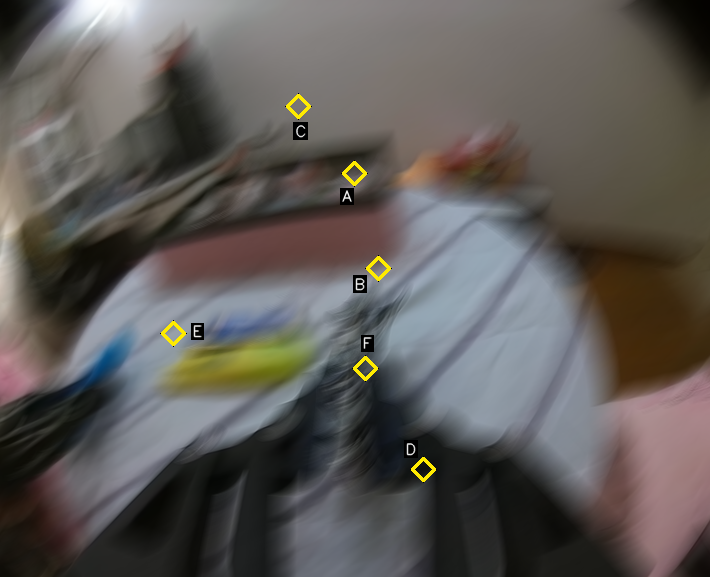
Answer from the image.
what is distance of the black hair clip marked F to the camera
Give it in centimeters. 10.9
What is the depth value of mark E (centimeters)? 19.7
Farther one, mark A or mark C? mark C
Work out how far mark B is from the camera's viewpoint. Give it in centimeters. 22.0
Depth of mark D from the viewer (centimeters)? 5.9
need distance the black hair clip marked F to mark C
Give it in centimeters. 140.1
